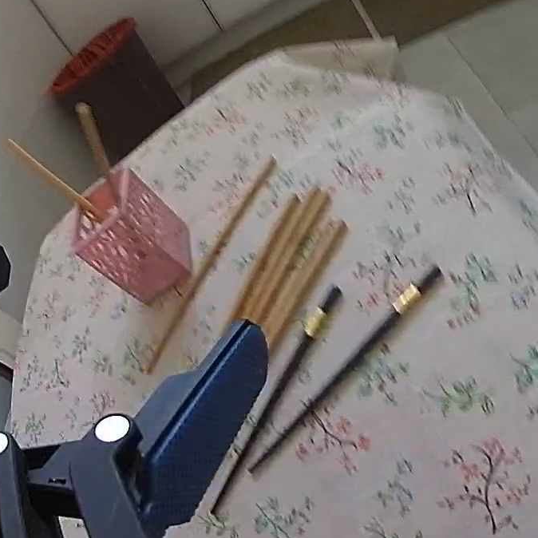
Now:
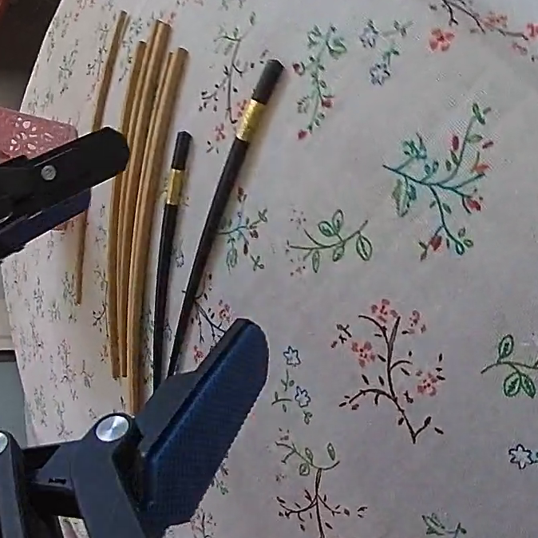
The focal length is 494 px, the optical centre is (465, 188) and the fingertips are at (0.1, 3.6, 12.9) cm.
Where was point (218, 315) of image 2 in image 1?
[336, 427]
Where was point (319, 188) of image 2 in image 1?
[458, 361]
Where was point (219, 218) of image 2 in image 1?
[358, 359]
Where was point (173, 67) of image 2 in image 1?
[333, 233]
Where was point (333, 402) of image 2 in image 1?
[433, 503]
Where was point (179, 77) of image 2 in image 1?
[336, 242]
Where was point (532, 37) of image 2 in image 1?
out of view
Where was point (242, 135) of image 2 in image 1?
[399, 310]
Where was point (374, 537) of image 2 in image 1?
out of view
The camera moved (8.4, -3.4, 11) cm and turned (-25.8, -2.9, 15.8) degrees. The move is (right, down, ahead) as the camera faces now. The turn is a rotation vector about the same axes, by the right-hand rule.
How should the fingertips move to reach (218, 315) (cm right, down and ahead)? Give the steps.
Same point in image 1: (336, 427)
Lens distortion: too large to triangulate
Depth ~ 22.3 cm
Right of the camera ~ -12.6 cm
Down from the camera ~ 6.5 cm
Offset = (right, down, depth) - fingertips = (-12.6, 6.5, 22.3) - (0.1, 3.6, 12.9) = (-12.7, 2.9, 9.4) cm
Between the fingers? no
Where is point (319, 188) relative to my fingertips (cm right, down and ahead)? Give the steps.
Same point in image 1: (458, 361)
Lens distortion: small
With the camera's turn undone = (458, 361) rotated by (25.8, 2.9, -15.8) degrees = (498, 127)
Parallax in x = 498 - 319 = 179 px
Pixels from centre = 498 - 465 = 33 px
Depth = (focal length * move right - pixels from centre * move ahead) / parallax = (494 * 8.4 - 33 * 11) / 179 = (4149.6 - 363) / 179 = 3786.6 / 179 = 21.2 cm
Right of the camera ~ -6.5 cm
Down from the camera ~ 0.0 cm
Offset = (right, down, depth) - fingertips = (-6.5, 0.0, 21.2) - (0.1, 3.6, 12.9) = (-6.6, -3.6, 8.3) cm
Between the fingers? no
